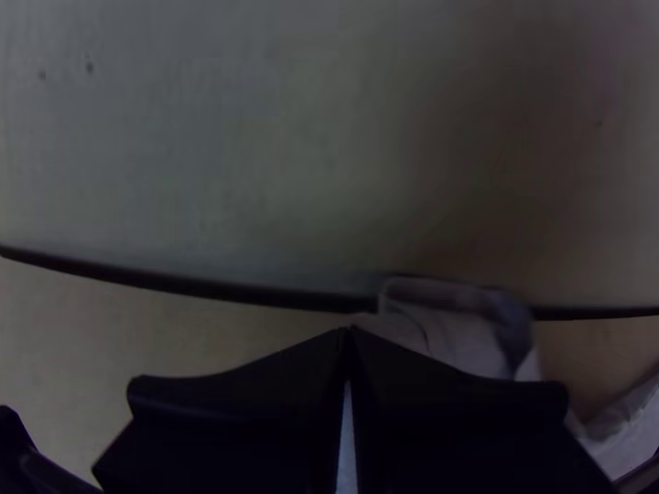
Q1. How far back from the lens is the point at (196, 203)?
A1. 0.137 m

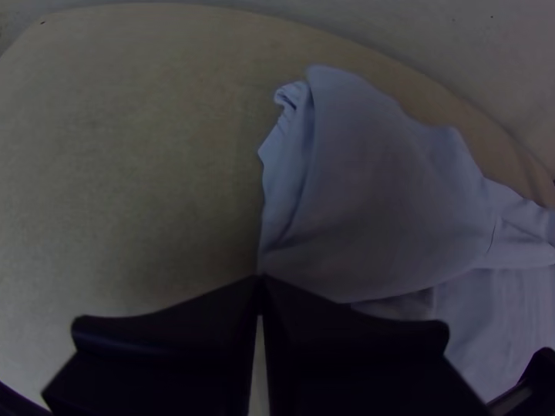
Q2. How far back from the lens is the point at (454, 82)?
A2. 0.320 m

